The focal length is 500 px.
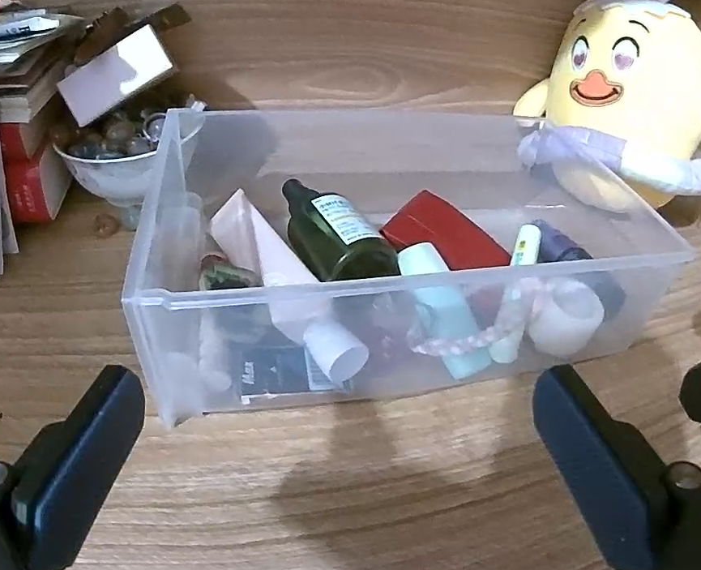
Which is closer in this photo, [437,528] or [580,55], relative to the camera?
[437,528]

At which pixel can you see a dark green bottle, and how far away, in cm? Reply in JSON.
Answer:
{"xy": [340, 236], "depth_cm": 24.3}

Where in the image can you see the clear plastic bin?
(648,268)

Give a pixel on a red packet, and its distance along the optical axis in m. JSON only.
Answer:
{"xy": [454, 232], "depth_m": 0.288}

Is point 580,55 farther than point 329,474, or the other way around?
point 580,55

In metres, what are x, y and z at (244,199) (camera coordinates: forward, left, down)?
(0.293, 0.064, -0.051)

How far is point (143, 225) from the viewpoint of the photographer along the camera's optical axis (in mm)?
181

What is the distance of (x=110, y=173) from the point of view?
10.85 inches

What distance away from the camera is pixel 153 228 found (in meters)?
0.181

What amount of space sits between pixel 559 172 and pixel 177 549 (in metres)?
0.316

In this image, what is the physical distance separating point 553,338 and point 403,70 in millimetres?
265

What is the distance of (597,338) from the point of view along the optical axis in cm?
23.8

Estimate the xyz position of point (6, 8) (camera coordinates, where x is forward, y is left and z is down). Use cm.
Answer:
(24.9, 24.6, -18.9)

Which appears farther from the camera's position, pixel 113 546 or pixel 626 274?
pixel 626 274

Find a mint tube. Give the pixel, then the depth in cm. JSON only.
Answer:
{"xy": [442, 313], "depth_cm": 19.0}

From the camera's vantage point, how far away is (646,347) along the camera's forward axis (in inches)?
10.33

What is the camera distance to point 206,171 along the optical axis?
29.4cm

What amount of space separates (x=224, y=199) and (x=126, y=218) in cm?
6.8

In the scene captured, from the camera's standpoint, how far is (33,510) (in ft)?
0.204

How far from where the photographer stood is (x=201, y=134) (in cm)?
27.7

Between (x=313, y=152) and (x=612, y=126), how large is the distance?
0.703ft
